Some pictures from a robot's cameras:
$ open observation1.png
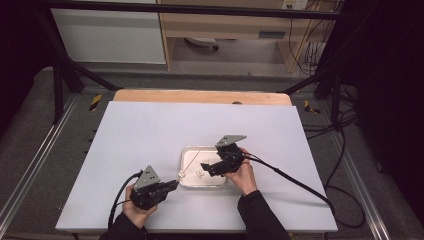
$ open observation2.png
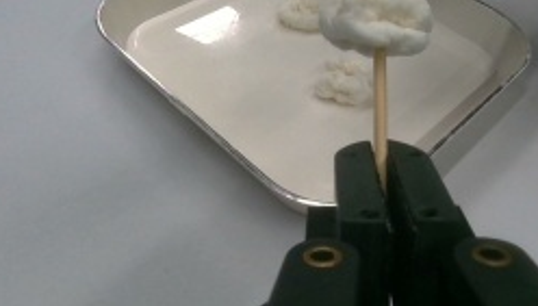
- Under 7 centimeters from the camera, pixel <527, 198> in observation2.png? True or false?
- false
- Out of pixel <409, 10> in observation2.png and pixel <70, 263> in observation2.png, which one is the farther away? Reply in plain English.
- It would be pixel <70, 263> in observation2.png.
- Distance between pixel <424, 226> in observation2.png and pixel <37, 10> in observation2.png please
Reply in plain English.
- Somewhere around 22.3 centimeters.
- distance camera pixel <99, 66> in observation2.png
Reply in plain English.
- Depth: 21.0 centimeters.
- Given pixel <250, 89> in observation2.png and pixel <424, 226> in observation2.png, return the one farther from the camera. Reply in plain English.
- Pixel <250, 89> in observation2.png sits farther back.
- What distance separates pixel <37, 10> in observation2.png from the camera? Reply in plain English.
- I'd estimate 23.3 centimeters.
